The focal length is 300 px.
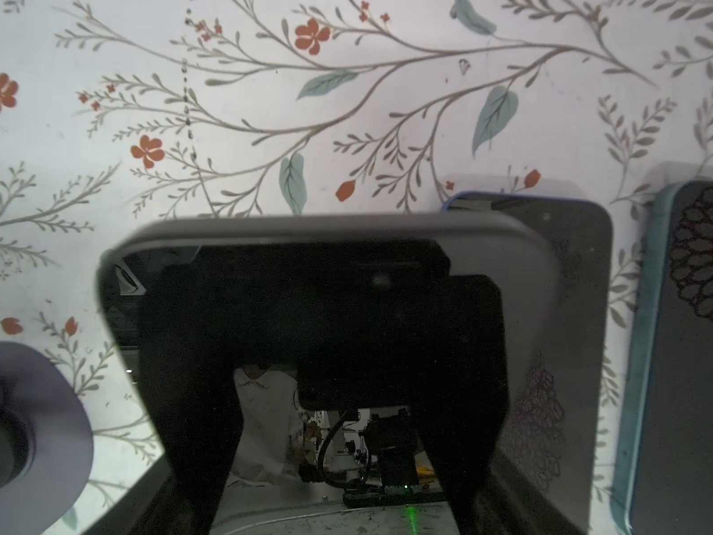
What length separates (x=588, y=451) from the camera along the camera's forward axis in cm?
13.6

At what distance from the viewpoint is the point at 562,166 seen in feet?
0.466

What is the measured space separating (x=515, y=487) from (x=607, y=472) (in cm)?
11.8

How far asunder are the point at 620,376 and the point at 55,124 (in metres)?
0.279

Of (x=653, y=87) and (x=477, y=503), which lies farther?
(x=653, y=87)

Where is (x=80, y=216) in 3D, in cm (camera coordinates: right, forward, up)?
(-12.7, 12.7, 2.2)

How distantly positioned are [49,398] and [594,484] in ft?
0.811

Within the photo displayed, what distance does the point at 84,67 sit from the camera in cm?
12.7

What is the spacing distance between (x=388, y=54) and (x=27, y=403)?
22.1 centimetres

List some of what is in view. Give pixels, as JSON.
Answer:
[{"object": "dark phone", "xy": [530, 286]}]

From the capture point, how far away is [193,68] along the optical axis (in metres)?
0.130

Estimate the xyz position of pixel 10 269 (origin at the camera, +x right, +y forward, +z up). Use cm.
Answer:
(-15.9, 12.5, -0.1)

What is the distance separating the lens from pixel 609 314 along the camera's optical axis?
14.4 centimetres

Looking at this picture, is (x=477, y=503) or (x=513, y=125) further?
(x=513, y=125)

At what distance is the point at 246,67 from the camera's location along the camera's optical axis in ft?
0.433

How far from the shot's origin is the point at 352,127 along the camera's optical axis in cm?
13.6

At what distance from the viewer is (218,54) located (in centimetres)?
13.1
